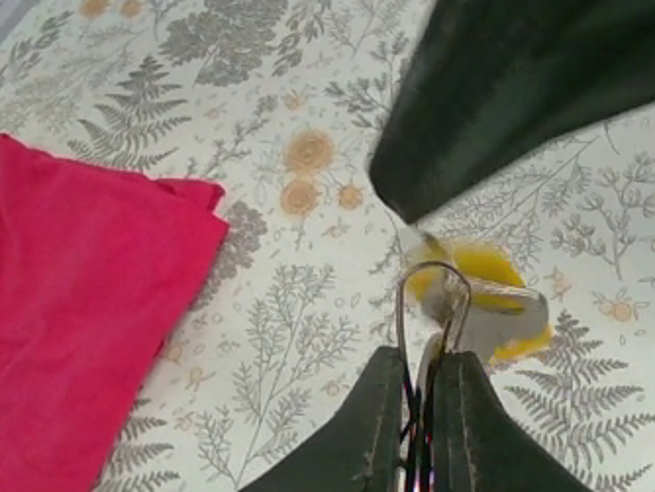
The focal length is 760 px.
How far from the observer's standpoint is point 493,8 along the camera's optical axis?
109 mm

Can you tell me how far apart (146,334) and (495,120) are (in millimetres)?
442

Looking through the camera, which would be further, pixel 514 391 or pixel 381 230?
pixel 381 230

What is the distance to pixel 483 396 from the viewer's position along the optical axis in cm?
11.1

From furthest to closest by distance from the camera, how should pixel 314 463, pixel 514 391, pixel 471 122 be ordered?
pixel 514 391 > pixel 471 122 > pixel 314 463

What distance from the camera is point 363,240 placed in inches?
21.39

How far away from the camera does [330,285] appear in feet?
1.750

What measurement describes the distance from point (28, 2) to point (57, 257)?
1.007 feet

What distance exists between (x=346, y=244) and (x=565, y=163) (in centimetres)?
16.7

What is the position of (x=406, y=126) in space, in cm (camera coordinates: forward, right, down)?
(12.4, 1.3, -1.9)

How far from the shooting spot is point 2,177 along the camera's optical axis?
624 mm

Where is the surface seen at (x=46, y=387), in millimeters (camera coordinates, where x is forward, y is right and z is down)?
(529, -184, 94)

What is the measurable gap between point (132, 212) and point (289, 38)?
0.656 ft

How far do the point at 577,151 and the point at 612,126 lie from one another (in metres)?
0.034

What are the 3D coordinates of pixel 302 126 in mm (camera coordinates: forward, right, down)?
(607, -18, -93)

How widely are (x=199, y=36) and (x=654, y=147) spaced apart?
393 mm

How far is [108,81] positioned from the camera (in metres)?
0.683

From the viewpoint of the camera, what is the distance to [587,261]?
492 millimetres

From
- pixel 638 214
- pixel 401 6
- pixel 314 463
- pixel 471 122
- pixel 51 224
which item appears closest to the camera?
pixel 314 463

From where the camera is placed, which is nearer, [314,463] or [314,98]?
[314,463]

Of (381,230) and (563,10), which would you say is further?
(381,230)

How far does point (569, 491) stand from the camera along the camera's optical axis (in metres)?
0.076

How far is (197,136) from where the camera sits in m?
0.629
